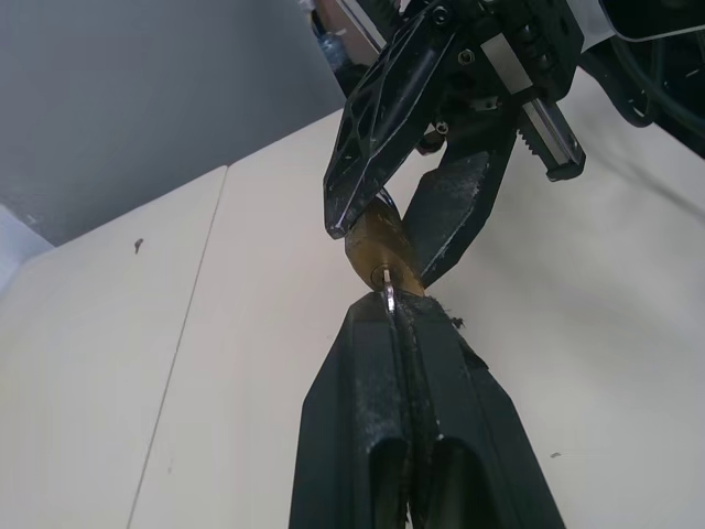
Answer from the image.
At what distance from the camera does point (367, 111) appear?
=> It's about 11.0 cm away.
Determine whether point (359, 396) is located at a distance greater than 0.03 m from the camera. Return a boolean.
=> true
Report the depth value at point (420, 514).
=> That's 6.3 cm.
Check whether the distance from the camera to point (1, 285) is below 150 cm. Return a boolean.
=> true
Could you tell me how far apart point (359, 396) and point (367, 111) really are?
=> Around 7.5 cm, point to point.
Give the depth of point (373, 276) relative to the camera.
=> About 10.0 cm.
